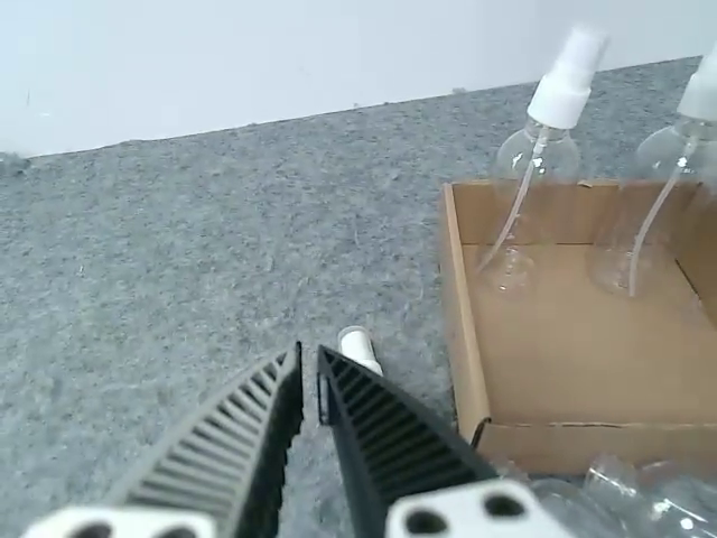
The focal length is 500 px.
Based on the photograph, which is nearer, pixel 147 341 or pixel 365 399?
pixel 365 399

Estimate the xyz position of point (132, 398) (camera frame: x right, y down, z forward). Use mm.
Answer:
(-110, 61, 248)

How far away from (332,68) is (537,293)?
0.838 feet

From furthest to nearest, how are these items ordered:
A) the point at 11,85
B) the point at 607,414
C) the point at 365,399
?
1. the point at 11,85
2. the point at 607,414
3. the point at 365,399

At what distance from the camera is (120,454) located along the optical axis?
23.1cm

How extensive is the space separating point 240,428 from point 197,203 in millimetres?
265

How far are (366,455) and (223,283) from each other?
0.698ft

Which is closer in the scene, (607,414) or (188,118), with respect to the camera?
(607,414)

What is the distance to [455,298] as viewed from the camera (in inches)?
9.14

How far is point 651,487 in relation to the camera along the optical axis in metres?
0.21

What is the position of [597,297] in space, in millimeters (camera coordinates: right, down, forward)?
(134, 13, 283)

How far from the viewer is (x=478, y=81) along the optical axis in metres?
0.44

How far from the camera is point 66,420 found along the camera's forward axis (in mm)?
243

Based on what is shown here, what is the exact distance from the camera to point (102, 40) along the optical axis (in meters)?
0.38

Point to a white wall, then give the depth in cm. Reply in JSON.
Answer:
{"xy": [223, 56], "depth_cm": 39.8}

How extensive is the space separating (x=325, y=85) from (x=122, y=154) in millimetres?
170

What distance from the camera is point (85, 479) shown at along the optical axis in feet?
0.74

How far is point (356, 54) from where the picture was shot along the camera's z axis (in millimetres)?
413
